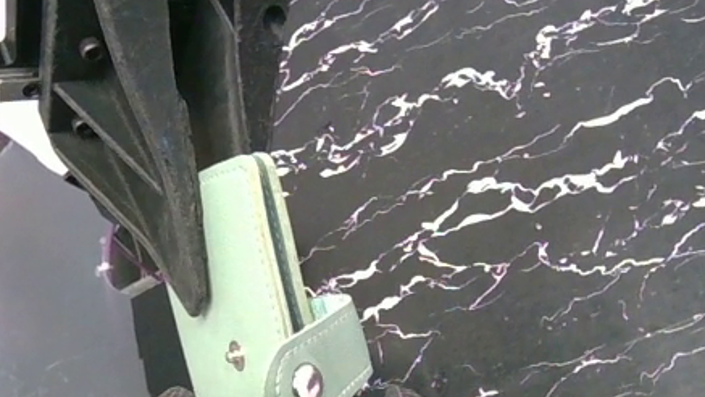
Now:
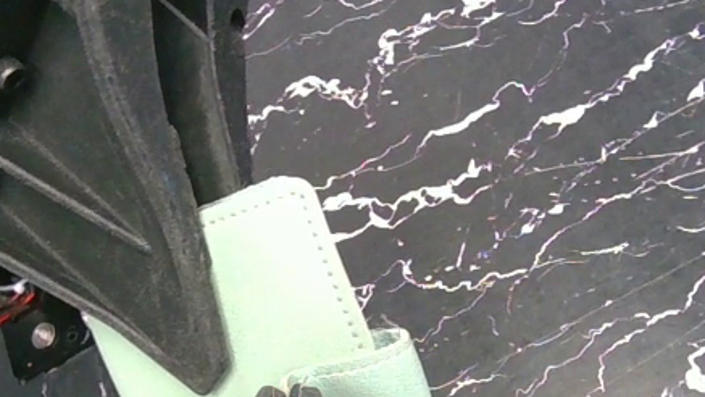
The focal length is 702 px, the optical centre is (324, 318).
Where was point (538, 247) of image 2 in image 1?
[678, 238]
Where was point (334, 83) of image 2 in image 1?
[489, 75]
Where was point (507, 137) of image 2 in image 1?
[657, 131]
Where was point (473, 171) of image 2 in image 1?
[619, 162]
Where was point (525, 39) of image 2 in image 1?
[686, 36]
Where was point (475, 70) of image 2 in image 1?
[631, 65]
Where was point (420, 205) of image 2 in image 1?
[562, 192]
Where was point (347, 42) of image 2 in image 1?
[506, 37]
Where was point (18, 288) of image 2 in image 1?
hidden
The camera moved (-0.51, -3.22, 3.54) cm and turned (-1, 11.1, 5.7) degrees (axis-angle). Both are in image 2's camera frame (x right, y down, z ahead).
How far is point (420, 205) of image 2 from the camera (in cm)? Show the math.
Same point in image 1: (562, 192)
Lens distortion: small
With the camera's turn undone = (562, 192) rotated by (1, -11.1, -5.7) degrees = (405, 169)
Disparity in y = 169 − 205 = -36 px
Pixels from centre = 169 − 318 = -149 px
Depth = (focal length × move down − pixels from centre × move ahead) ÷ disparity = (702 × (-3.22) − (-149) × 3.54) ÷ (-36) = (-2260.44 − (-527.46)) ÷ (-36) = -1732.98 ÷ (-36) = 48.1 cm
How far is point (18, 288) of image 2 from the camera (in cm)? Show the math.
Same point in image 1: hidden, so can't triangulate
Depth by eye ≈ 53.6 cm
